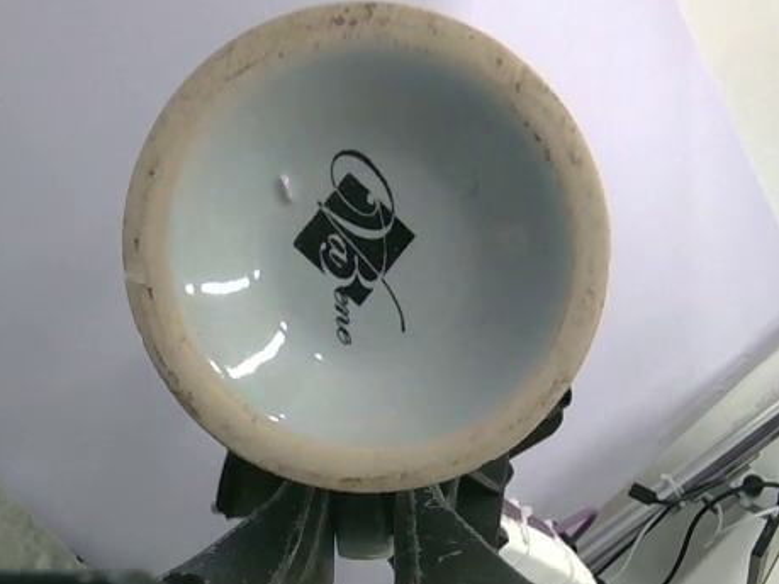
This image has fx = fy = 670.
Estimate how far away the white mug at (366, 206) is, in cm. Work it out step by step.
True size ≈ 6.7 cm
Endpoints: (366, 2), (366, 491)
Size in the image = 491 - 2 = 489 px
Depth = focal length × true size / size in the image = 670 × 6.7 / 489 = 9.2 cm
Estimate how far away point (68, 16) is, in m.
0.603
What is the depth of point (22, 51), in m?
0.604
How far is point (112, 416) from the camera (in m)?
0.697
